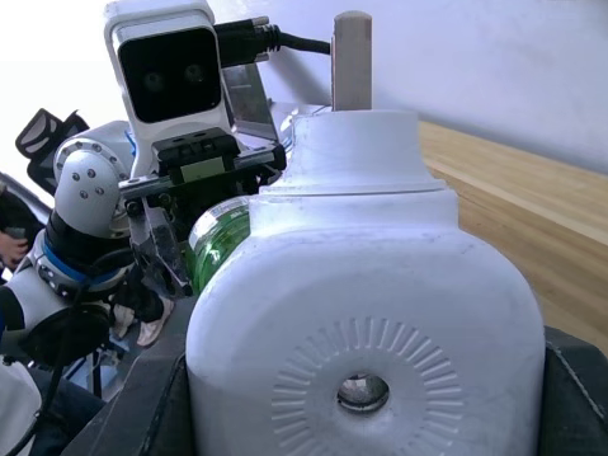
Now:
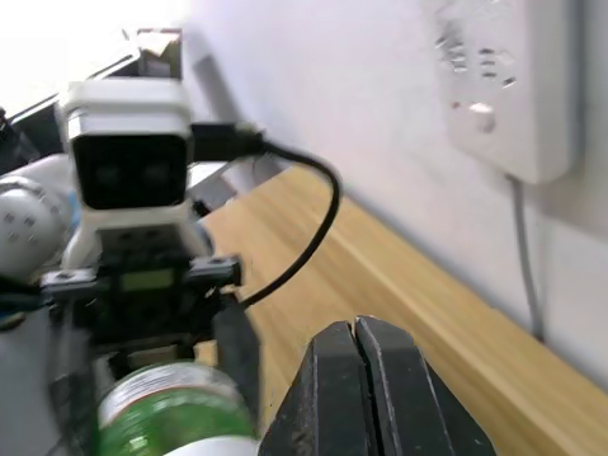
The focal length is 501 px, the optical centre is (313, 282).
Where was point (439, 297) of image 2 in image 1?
[576, 195]
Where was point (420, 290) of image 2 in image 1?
[552, 194]
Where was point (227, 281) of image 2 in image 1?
moved
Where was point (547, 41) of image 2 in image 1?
out of view
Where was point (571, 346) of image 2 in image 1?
out of view
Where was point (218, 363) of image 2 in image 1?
hidden
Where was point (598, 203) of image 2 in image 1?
out of view
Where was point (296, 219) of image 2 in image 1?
hidden
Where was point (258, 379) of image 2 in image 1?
hidden
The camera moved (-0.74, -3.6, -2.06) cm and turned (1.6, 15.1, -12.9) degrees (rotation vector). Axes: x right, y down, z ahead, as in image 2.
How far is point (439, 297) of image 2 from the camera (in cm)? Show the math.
Match in image 1: (576, 195)
Lens distortion: small
With the camera's turn undone = (576, 195) rotated by (-1.6, -15.1, 12.9) degrees = (435, 258)
Parallax in y = 258 - 297 = -39 px
Pixels from centre = 258 - 282 = -24 px
Depth = (focal length × move down - pixels from centre × move ahead) / parallax = (501 × (-3.6) - (-24) × (-2.06)) / (-39) = (-1803.6 - 49.44) / (-39) = -1853.04 / (-39) = 47.5 cm
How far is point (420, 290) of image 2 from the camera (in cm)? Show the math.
Match in image 1: (552, 194)
Lens distortion: small
With the camera's turn undone = (552, 194) rotated by (-1.6, -15.1, 12.9) degrees = (416, 252)
Parallax in y = 252 - 290 = -38 px
Pixels from centre = 252 - 282 = -30 px
Depth = (focal length × move down - pixels from centre × move ahead) / parallax = (501 × (-3.6) - (-30) × (-2.06)) / (-38) = (-1803.6 - 61.8) / (-38) = -1865.4 / (-38) = 49.1 cm
